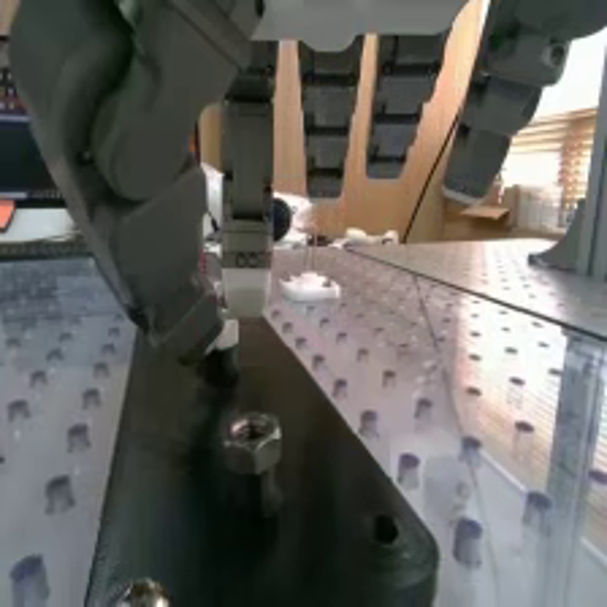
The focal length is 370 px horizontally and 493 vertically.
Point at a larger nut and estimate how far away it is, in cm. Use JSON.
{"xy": [256, 448], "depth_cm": 8.1}
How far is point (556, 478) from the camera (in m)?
0.11
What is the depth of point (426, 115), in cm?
308.6
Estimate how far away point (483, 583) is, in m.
0.08
